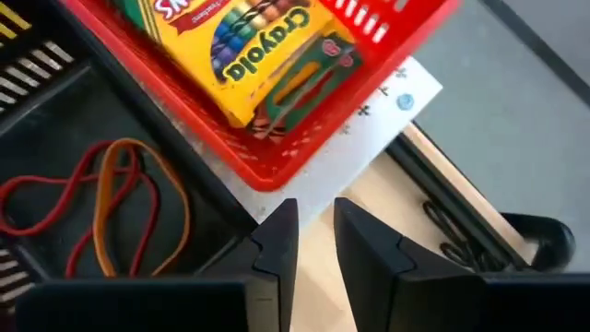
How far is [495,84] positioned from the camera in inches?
48.06

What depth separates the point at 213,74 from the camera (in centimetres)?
14.3

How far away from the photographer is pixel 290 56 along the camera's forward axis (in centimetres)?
15.0

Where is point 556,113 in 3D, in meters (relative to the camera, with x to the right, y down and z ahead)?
(1.085, -0.206, 1.220)

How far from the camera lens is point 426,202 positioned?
30.9cm

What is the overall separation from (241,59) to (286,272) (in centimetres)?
11.2

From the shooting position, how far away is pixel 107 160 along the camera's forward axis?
0.910 ft

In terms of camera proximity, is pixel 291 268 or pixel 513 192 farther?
pixel 513 192

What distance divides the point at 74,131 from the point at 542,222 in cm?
46.9

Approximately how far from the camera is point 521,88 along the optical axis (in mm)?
1226

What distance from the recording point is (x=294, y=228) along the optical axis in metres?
0.08

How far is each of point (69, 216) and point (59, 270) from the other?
5.0 cm

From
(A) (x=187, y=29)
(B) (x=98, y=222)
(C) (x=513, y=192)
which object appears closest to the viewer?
(A) (x=187, y=29)

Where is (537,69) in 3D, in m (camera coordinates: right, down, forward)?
(1.029, -0.396, 1.244)

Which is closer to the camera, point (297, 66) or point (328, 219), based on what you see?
point (297, 66)

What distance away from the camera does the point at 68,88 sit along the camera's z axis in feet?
0.97

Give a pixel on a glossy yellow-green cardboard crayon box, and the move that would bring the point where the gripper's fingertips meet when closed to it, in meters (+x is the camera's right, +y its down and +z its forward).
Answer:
[250, 55], offset (-0.031, -0.071, 0.037)

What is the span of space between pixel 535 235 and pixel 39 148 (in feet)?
1.61
